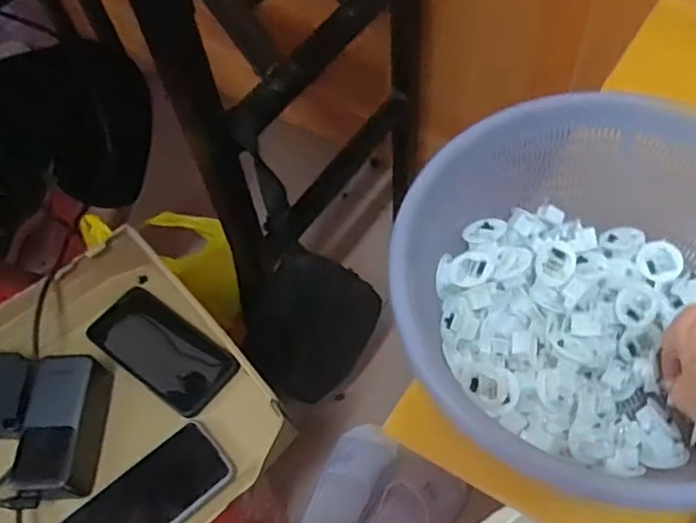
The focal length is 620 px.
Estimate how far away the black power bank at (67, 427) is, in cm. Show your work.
Endpoints: (80, 355), (50, 498)
Actual size ≈ 14.0 cm
Size in pixels = sqrt((80 - 50)^2 + (498 - 355)^2) = 146 px
Distance from the camera = focal length * actual size / size in pixels = 620 * 14.0 / 146 = 59.5 cm
